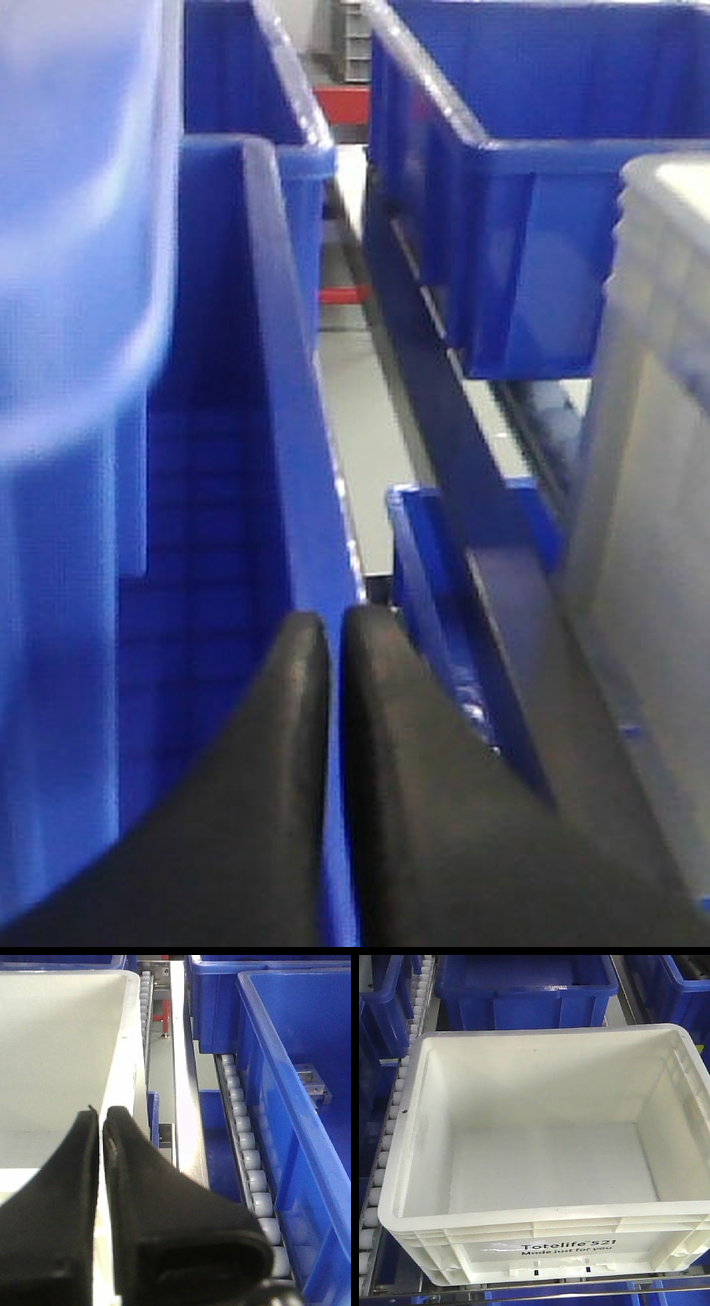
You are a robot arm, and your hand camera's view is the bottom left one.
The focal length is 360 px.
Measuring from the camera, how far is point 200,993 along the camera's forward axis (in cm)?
57.0

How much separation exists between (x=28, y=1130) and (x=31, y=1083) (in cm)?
7.1

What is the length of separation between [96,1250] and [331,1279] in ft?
0.572

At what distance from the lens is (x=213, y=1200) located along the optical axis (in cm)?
6.9

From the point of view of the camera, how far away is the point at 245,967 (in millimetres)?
527

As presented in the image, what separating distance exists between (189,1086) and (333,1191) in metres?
0.352

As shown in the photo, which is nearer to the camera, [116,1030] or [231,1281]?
[231,1281]

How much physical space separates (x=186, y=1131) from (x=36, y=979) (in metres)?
0.252

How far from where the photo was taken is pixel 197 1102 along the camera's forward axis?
0.538 metres

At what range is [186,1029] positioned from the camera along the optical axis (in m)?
0.670

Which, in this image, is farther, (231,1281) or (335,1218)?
(335,1218)

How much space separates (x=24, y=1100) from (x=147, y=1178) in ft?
1.270

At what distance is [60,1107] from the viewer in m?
0.430

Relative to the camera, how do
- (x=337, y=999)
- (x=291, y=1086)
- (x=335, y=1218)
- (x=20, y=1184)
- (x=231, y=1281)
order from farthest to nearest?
(x=337, y=999)
(x=291, y=1086)
(x=335, y=1218)
(x=20, y=1184)
(x=231, y=1281)

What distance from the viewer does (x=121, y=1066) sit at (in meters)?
0.243

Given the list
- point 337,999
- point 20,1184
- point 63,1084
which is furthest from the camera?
point 337,999

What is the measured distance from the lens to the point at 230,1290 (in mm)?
62

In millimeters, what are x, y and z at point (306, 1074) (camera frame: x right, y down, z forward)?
(205, -89, 566)

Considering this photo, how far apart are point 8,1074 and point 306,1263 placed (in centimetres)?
35.8

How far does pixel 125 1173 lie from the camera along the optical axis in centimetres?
8.2

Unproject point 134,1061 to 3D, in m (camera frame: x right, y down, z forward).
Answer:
(-0.030, -0.050, 0.258)

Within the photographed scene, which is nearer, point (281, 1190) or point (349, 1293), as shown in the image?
point (349, 1293)

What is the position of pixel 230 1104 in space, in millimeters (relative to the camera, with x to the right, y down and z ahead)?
(87, -41, 568)
